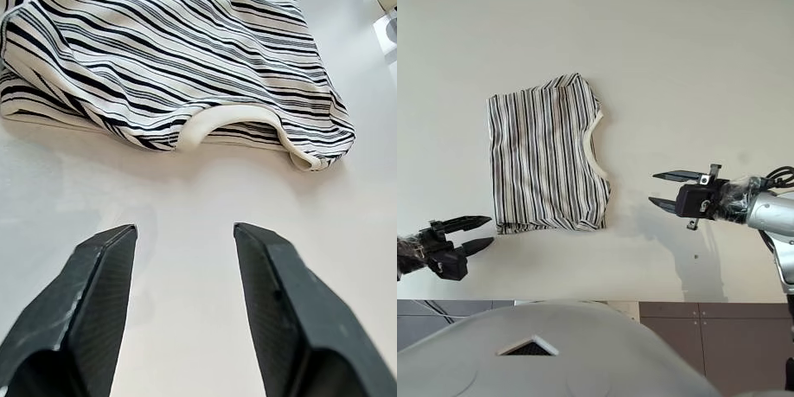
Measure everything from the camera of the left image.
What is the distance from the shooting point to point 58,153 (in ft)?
0.478

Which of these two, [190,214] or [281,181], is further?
[281,181]

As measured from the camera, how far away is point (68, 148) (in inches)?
5.89

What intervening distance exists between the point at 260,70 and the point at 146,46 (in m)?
0.127

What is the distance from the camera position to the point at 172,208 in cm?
17.4

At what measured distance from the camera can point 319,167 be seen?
28.2cm

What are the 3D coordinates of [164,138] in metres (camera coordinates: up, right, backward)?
(0.040, -0.023, -0.180)

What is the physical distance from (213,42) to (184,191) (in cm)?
15.3

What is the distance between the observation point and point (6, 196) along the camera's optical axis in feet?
0.411

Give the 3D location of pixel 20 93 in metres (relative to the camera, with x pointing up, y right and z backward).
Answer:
(0.055, -0.093, -0.139)

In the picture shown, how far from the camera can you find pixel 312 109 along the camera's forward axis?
310mm

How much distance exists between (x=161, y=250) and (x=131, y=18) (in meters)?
0.169

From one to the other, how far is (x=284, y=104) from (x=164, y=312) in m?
0.241

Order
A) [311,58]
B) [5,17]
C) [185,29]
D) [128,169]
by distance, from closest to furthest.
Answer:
[5,17]
[128,169]
[185,29]
[311,58]

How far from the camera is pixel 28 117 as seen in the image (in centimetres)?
14.3

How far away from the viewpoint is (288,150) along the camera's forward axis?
0.260 metres

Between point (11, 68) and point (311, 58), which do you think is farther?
point (311, 58)

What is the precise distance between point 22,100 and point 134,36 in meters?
0.100

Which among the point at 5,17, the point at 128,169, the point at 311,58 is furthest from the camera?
the point at 311,58

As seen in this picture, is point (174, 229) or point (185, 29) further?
point (185, 29)

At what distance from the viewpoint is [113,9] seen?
0.626 feet

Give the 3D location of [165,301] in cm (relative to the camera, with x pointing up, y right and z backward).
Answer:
(-6.0, -1.9, -14.9)

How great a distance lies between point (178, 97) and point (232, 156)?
63mm
